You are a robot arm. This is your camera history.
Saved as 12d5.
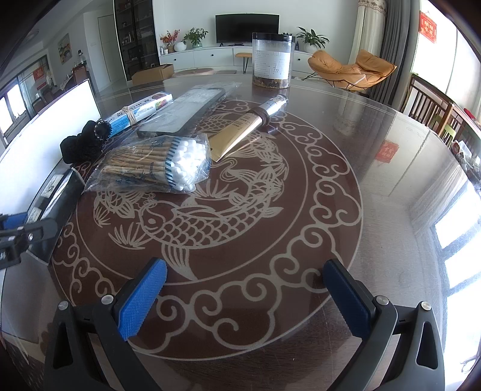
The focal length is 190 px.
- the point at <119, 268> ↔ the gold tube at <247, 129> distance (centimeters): 18.2
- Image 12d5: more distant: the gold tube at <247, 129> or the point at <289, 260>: gold tube at <247, 129>
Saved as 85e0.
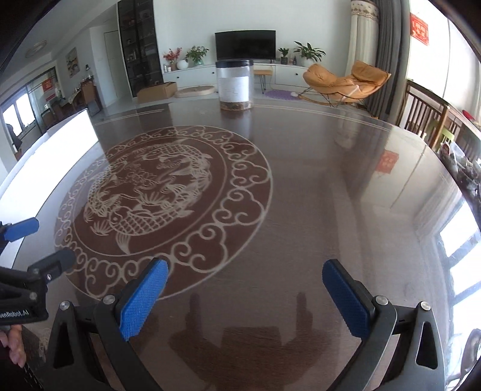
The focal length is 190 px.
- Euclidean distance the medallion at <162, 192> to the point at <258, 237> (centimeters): 13.0
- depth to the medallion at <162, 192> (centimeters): 21.0
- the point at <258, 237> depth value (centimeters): 16.6
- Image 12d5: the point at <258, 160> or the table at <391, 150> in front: point at <258, 160>
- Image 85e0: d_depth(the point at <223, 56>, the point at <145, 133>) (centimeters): 191.4
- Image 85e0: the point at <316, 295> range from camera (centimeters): 12.7
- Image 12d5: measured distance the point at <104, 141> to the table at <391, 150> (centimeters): 41.4
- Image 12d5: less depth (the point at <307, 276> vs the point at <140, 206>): point at <307, 276>
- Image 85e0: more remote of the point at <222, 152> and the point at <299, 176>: point at <222, 152>
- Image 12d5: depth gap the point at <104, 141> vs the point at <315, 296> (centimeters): 8.3
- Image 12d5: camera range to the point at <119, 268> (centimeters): 11.1
